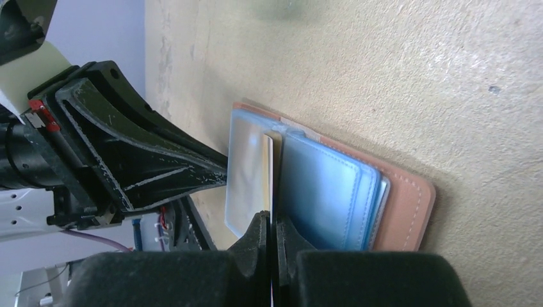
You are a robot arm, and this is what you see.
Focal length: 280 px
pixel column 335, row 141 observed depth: 0.133 m.
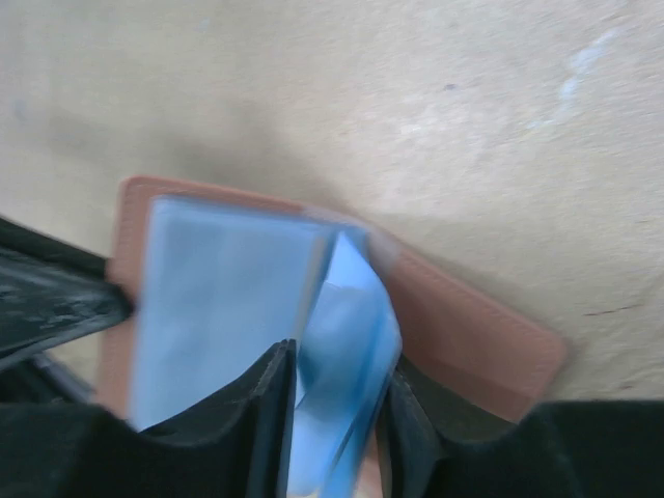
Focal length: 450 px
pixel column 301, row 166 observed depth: 0.178 m.
